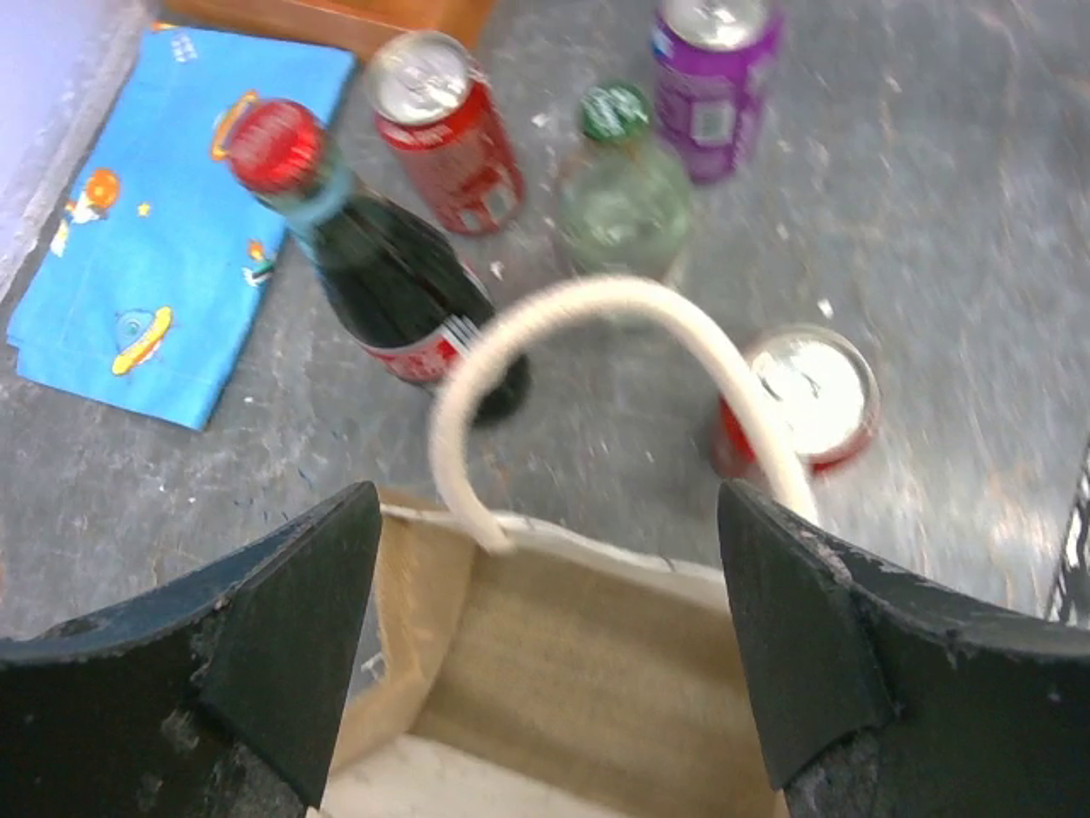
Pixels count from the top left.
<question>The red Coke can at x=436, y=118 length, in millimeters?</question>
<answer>120 mm</answer>
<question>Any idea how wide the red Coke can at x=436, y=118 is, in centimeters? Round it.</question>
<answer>6 cm</answer>
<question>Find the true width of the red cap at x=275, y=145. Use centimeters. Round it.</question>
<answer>3 cm</answer>
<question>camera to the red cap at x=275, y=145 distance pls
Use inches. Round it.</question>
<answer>7 in</answer>
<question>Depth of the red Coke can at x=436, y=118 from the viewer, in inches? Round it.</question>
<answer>13 in</answer>
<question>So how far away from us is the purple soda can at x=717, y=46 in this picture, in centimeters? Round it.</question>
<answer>31 cm</answer>
